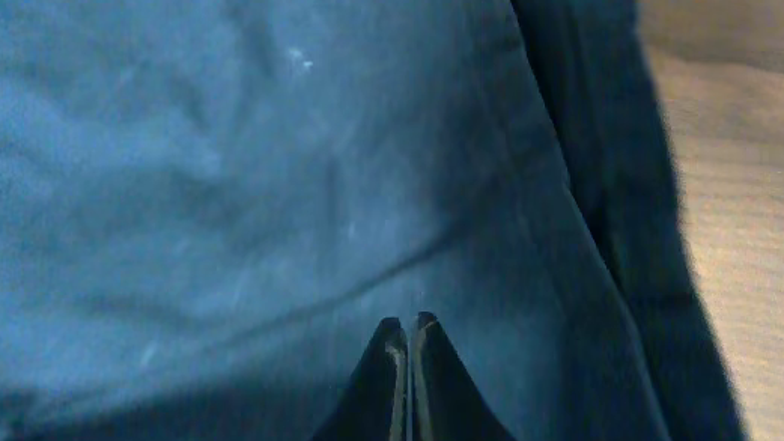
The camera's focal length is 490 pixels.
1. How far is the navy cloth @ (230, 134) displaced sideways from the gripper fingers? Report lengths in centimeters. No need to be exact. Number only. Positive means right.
-6
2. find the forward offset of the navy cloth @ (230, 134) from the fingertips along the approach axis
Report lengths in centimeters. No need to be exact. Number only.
8
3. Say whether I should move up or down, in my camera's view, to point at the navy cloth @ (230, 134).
up
